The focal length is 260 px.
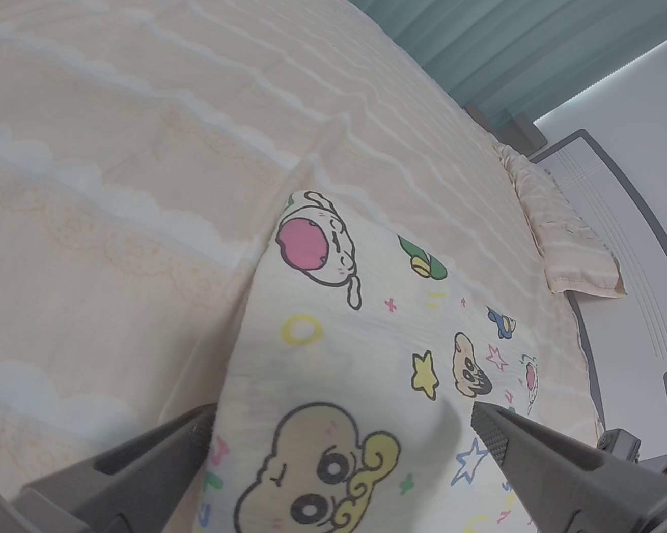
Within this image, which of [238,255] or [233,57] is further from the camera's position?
[233,57]

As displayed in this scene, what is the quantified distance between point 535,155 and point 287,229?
5.268 ft

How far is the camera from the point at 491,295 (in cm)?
26.2

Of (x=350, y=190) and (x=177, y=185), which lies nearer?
(x=177, y=185)

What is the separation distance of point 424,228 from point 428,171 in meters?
0.114

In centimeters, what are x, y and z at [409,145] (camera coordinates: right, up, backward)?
(9.1, 14.9, -30.0)

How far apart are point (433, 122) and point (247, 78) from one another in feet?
1.321

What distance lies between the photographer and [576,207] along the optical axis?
34.04 inches

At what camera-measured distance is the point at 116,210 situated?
0.088 meters

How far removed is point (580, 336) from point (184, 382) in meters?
1.087

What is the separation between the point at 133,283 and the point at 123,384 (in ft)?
0.116

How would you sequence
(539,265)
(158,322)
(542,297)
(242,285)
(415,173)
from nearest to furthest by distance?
(158,322) < (242,285) < (415,173) < (542,297) < (539,265)

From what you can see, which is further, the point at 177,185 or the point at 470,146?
the point at 470,146

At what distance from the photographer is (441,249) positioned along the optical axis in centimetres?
23.0

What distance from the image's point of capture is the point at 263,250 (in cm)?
11.8

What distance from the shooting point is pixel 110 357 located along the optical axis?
0.068 meters

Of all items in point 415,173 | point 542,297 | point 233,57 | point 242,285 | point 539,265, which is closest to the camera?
point 242,285

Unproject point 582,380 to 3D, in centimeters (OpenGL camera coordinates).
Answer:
(68.6, -30.7, -50.4)

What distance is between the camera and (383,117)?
292 mm

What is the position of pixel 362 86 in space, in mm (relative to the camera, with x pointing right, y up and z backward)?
(35, 237, -307)

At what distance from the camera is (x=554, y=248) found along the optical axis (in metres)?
0.596

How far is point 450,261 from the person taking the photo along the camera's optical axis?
233mm

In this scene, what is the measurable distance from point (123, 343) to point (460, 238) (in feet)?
0.958
